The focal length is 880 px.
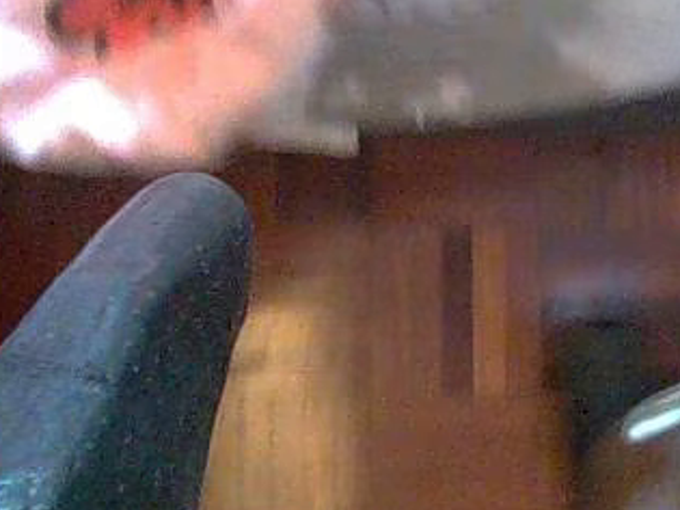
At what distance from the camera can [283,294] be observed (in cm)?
68.8

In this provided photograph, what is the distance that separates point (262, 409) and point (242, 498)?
2.75 inches

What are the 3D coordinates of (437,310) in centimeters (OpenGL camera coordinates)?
(7.4, -4.2, -66.9)

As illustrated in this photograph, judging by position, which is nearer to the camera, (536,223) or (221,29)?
(221,29)

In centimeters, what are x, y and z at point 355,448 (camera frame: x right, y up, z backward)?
(1.2, -14.8, -68.2)

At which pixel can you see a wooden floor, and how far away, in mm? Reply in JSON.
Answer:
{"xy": [409, 318], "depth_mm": 673}

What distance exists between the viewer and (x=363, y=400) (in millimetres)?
680

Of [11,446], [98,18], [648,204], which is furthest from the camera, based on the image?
[648,204]

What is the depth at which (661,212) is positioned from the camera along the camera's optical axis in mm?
642

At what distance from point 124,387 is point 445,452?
627 mm

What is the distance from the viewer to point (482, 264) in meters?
0.66

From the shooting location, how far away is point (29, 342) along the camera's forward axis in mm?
69

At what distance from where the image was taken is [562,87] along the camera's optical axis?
338 millimetres

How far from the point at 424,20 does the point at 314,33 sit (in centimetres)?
9.5

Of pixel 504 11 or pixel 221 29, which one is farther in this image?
pixel 504 11

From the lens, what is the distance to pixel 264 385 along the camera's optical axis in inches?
27.27

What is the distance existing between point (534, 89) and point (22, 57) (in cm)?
18.8

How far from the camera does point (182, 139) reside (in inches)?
9.88
